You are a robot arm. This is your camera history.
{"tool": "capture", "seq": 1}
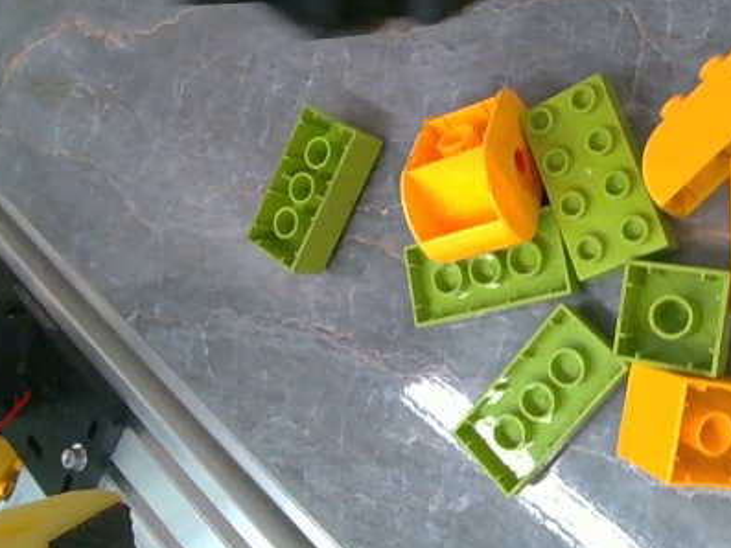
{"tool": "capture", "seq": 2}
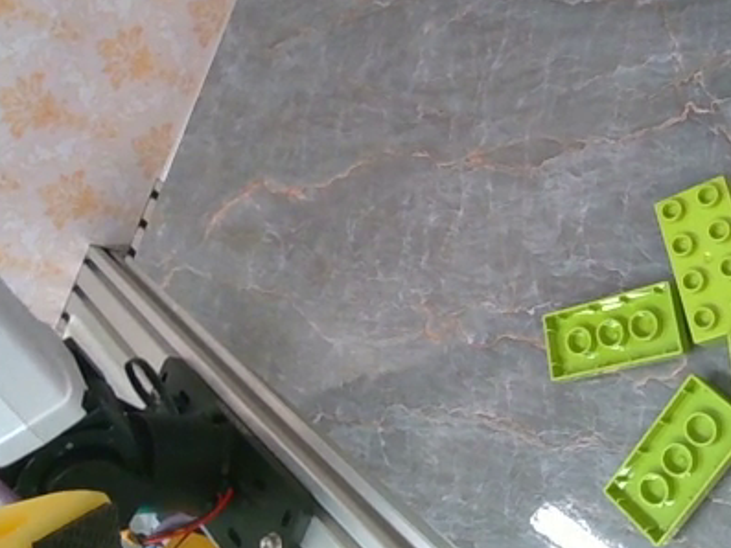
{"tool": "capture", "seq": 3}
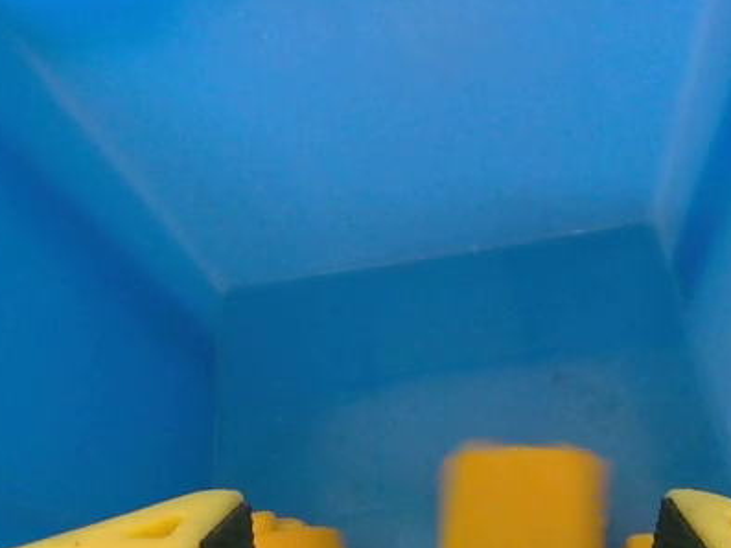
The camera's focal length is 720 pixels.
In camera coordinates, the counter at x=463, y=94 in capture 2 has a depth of 417 mm.
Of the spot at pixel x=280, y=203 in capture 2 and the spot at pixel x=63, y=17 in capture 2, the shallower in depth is the spot at pixel x=280, y=203 in capture 2.
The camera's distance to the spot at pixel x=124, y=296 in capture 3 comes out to 159 mm.
